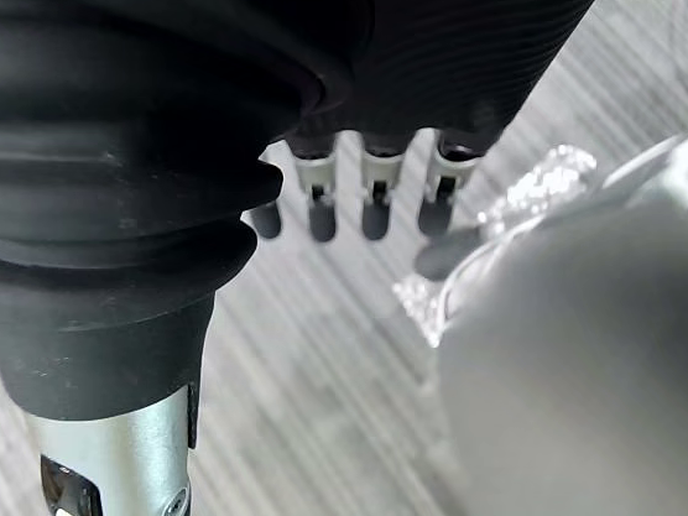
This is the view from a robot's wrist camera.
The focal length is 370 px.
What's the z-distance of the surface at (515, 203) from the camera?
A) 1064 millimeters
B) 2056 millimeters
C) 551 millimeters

C)

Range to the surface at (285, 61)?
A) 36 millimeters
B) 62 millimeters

B)

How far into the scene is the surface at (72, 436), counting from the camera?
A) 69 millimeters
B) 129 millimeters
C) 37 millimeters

A)

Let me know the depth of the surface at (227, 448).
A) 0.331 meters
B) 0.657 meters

B)

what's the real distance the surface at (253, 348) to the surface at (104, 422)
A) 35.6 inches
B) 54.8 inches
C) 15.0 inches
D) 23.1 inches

D)

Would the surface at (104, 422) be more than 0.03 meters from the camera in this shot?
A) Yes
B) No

A)

